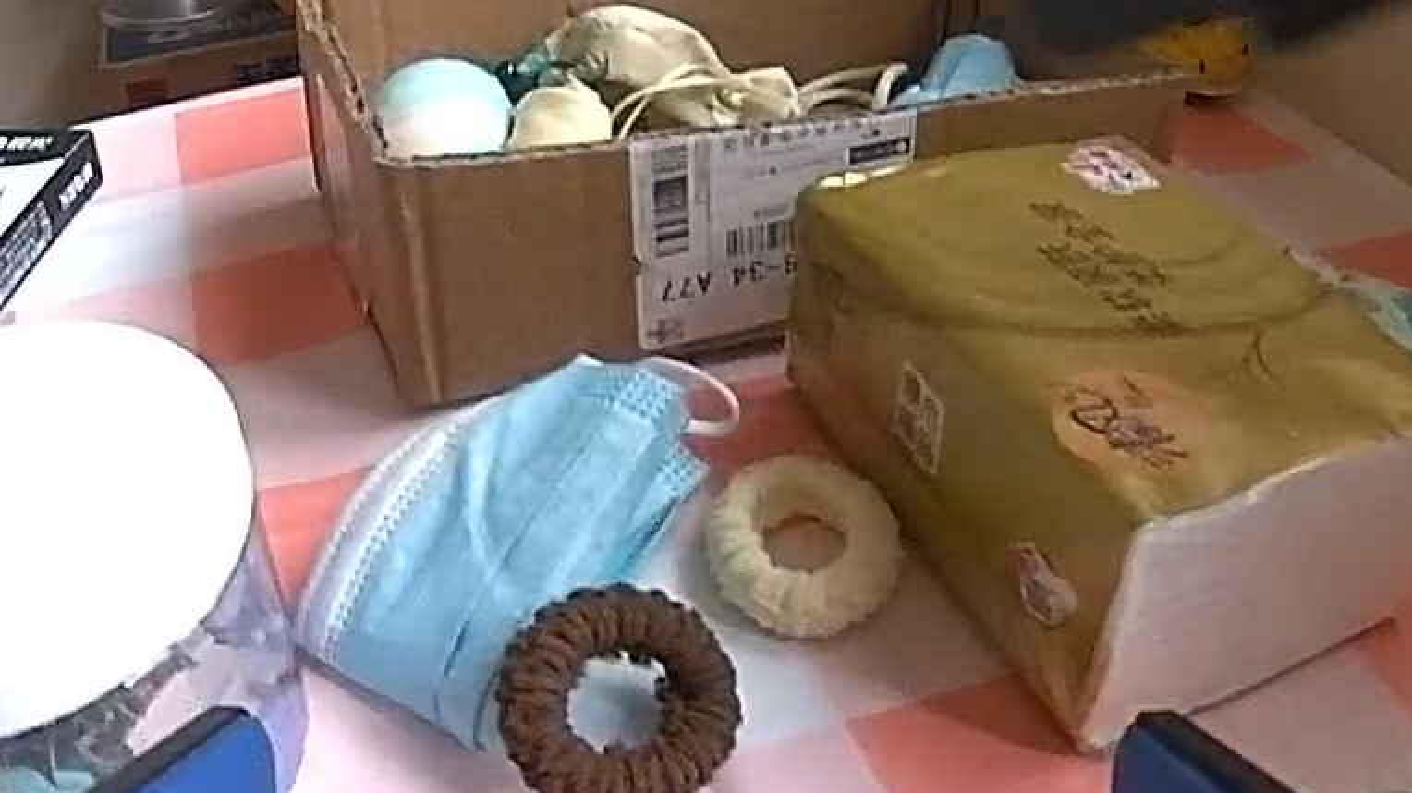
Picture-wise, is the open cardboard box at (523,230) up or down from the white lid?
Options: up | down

up

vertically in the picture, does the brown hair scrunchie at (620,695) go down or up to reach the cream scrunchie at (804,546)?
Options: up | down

up

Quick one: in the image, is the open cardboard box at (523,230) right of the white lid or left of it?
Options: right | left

right

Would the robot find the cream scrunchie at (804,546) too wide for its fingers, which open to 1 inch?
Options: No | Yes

Yes

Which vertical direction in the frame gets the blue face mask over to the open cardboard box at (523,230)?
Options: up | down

up

